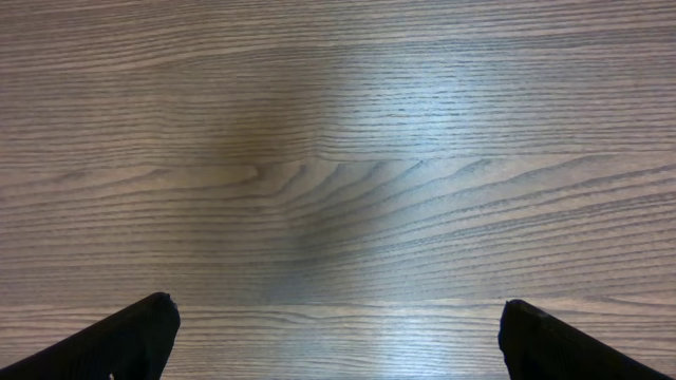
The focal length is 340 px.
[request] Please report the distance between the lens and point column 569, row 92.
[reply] Around 26.0 cm.
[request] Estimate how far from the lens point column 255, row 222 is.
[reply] Around 28.6 cm.
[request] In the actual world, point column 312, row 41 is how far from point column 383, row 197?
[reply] Around 13.3 cm.
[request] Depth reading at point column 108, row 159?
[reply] Around 28.1 cm.
